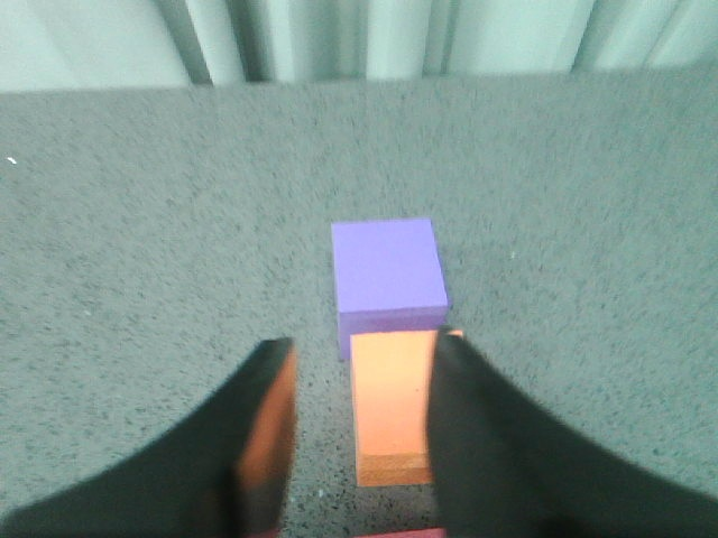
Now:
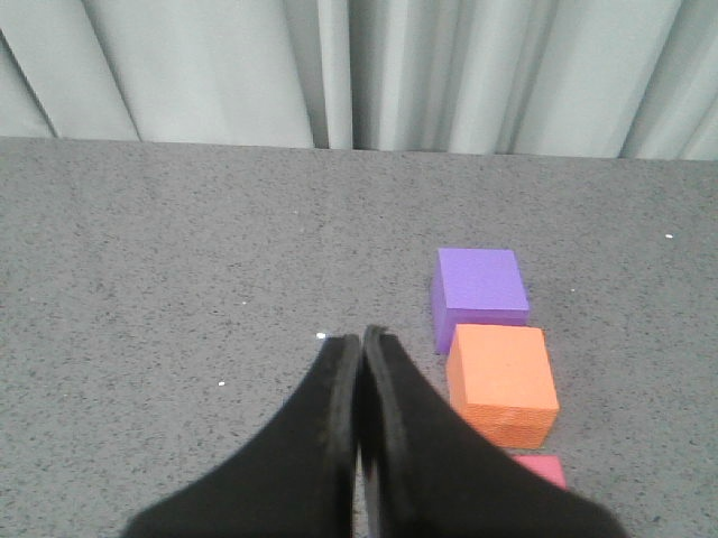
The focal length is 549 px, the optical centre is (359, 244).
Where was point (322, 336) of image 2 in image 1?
[190, 351]
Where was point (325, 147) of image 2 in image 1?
[206, 81]
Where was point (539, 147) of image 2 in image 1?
[477, 62]
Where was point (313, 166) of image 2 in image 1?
[188, 111]
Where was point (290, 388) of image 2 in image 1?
[144, 429]
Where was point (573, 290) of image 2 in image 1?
[513, 255]
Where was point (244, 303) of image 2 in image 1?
[87, 313]
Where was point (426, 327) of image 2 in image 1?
[328, 324]
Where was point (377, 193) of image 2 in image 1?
[270, 142]
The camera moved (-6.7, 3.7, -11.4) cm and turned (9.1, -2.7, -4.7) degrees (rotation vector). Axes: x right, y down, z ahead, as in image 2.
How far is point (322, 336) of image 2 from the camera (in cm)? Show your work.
In image 1: (190, 351)
Lens distortion: small
Without the rotation = (190, 351) rotated by (-9.1, 2.7, 4.7) degrees = (199, 429)
Disparity in x = 199 - 322 = -123 px
Pixels from centre = 199 - 359 = -160 px
Depth = (focal length * move right - pixels from centre * move ahead) / disparity = (549 * (-6.7) - (-160) * (-11.4)) / (-123) = (-3678.3 - 1824) / (-123) = -5502.3 / (-123) = 44.7 cm
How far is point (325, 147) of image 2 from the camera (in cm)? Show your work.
In image 1: (206, 81)
Lens distortion: small
Without the rotation = (206, 81) rotated by (-9.1, 2.7, 4.7) degrees = (248, 163)
Disparity in x = 248 - 325 = -77 px
Pixels from centre = 248 - 359 = -111 px
Depth = (focal length * move right - pixels from centre * move ahead) / disparity = (549 * (-6.7) - (-111) * (-11.4)) / (-77) = (-3678.3 - 1265.4) / (-77) = -4943.7 / (-77) = 64.2 cm
